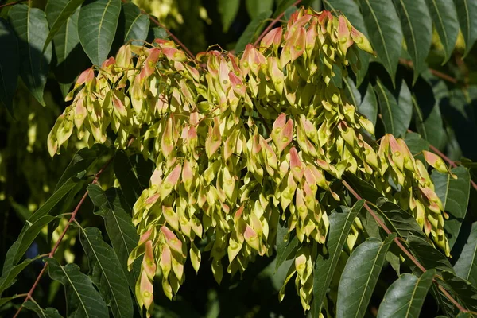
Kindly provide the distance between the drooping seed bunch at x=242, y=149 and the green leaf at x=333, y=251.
9.5 centimeters.
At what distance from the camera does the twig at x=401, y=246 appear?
67.5 centimeters.
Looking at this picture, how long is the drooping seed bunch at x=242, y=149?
27.7 centimeters.
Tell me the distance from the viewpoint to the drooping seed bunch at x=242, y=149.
65.1 centimeters.
